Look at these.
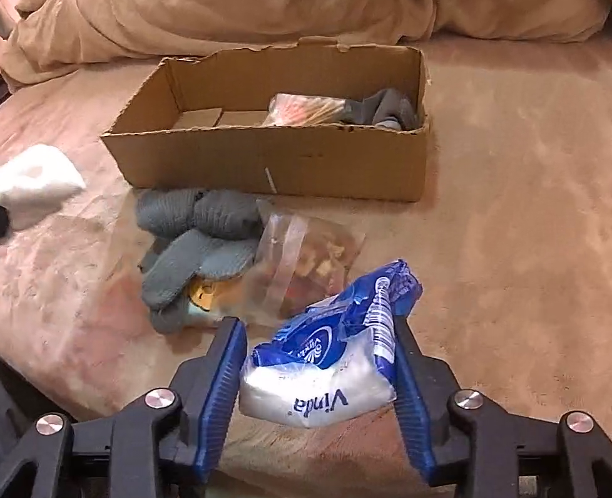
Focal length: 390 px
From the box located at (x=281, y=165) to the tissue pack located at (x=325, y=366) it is 7.1 inches.
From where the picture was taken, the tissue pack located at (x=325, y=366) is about 4.3 inches away.
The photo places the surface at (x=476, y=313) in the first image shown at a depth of 8.4 inches.
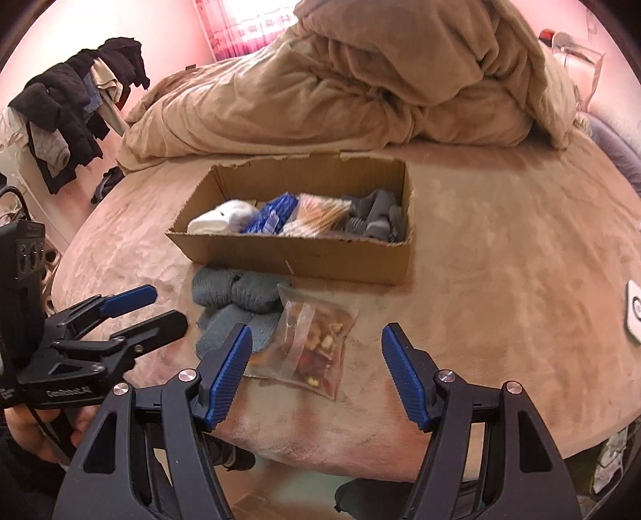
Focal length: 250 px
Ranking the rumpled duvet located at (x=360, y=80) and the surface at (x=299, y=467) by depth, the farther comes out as the rumpled duvet located at (x=360, y=80).
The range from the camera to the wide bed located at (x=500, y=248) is 8.9 inches.
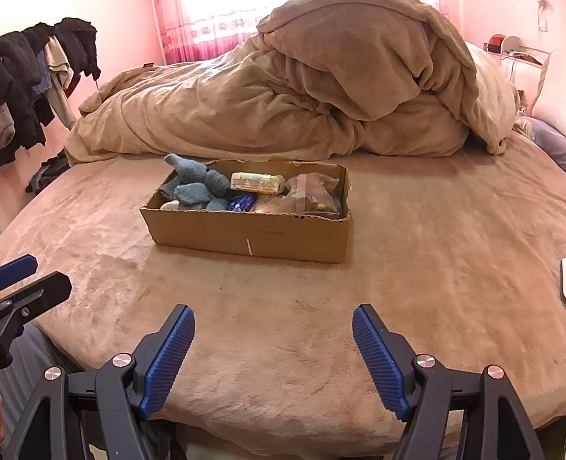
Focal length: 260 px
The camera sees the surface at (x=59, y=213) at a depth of 17.9 inches.
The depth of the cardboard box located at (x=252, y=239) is 11.7 inches.
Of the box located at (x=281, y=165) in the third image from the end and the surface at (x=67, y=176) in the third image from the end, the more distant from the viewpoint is the box located at (x=281, y=165) in the third image from the end.
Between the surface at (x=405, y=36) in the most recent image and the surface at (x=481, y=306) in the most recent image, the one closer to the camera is the surface at (x=481, y=306) in the most recent image.
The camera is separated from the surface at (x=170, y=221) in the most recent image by 11.8 inches.
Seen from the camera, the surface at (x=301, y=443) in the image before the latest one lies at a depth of 6.7 inches.
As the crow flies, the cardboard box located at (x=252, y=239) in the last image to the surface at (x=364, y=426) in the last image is 9.0 inches.
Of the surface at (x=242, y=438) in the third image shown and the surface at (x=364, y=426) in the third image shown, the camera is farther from the surface at (x=242, y=438) in the third image shown.
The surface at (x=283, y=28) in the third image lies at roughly 14.6 inches from the camera.
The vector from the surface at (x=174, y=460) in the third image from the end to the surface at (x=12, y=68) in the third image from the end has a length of 40.6 inches.
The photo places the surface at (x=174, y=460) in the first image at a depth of 2.5 inches.
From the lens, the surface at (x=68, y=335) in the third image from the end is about 10.4 inches away.
